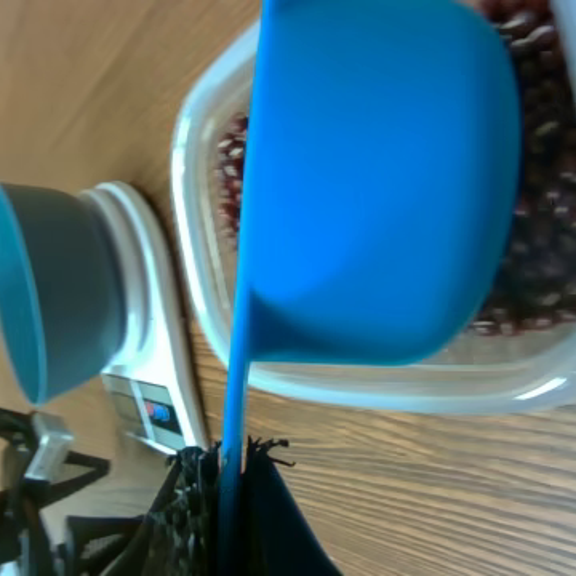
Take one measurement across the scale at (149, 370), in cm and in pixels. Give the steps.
Real size ≈ 21.9 cm
Edge pixels: (110, 183), (163, 452)
Size in pixels = √((163 - 110)² + (452 - 183)²) = 274 px
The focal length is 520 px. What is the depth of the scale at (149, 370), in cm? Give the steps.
Distance = focal length · real size / size in pixels = 520 · 21.9 / 274 = 41.6 cm
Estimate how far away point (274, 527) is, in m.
0.064
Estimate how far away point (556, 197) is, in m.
0.131
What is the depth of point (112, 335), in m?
0.365
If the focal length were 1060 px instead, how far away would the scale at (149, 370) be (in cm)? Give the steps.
Distance = focal length · real size / size in pixels = 1060 · 21.9 / 274 = 84.7 cm
